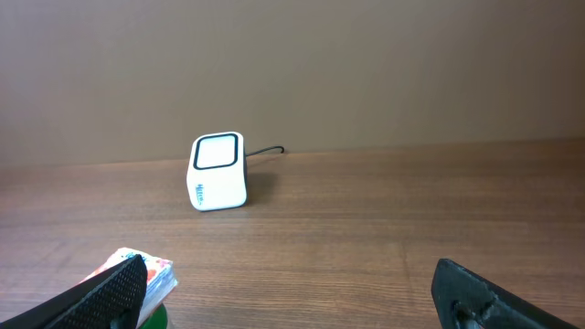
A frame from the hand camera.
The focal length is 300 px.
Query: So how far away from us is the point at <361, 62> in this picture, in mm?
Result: The point at <361, 62> is at a depth of 540 mm.
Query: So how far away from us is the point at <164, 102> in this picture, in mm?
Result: The point at <164, 102> is at a depth of 627 mm.
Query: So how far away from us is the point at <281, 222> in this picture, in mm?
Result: The point at <281, 222> is at a depth of 422 mm.
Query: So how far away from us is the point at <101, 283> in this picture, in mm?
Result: The point at <101, 283> is at a depth of 73 mm.
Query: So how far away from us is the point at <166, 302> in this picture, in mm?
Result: The point at <166, 302> is at a depth of 319 mm.
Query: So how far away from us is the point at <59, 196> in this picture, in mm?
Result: The point at <59, 196> is at a depth of 579 mm.
